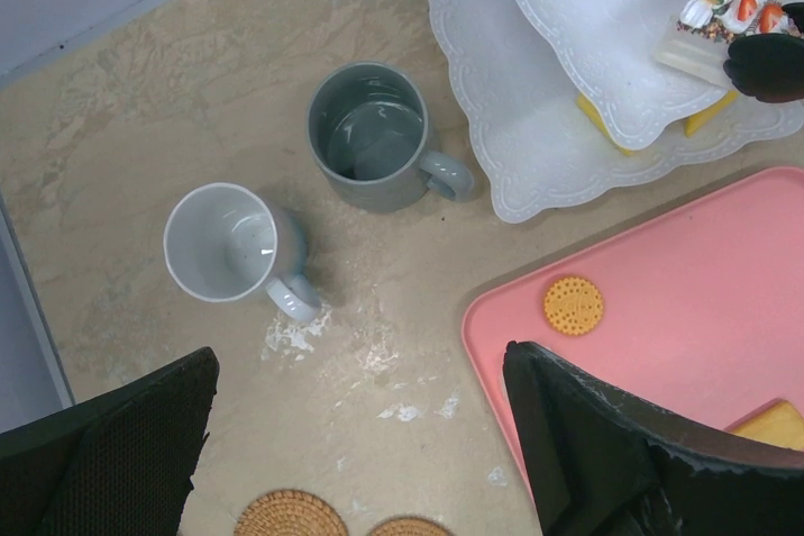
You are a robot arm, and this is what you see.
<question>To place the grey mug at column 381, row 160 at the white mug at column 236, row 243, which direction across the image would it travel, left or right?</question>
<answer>left</answer>
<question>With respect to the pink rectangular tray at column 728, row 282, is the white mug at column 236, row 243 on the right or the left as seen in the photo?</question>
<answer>left</answer>
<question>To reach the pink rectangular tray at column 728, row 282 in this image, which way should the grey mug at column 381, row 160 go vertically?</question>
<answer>down</answer>
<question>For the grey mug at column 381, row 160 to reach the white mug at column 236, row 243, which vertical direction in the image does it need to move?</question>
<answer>down</answer>
